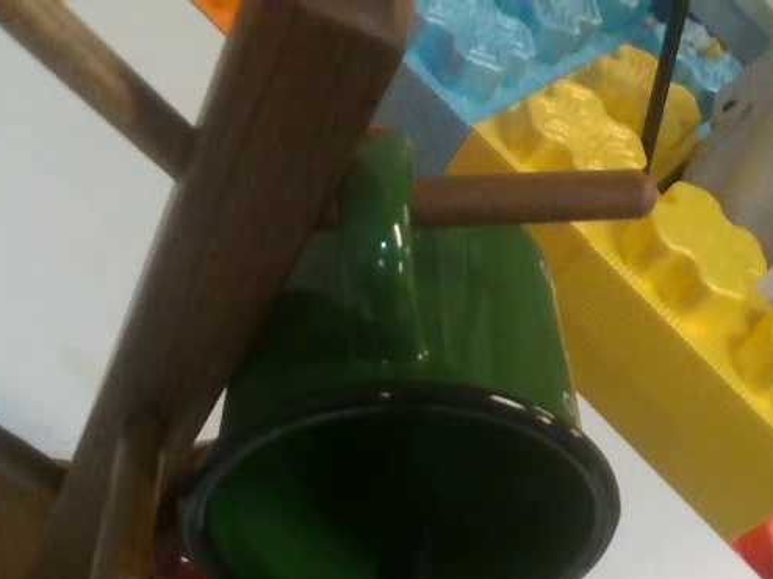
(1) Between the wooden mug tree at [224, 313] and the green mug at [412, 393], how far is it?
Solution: 4.1 centimetres
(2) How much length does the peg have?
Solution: 4.3 centimetres
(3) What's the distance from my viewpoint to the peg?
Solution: 16.8 centimetres
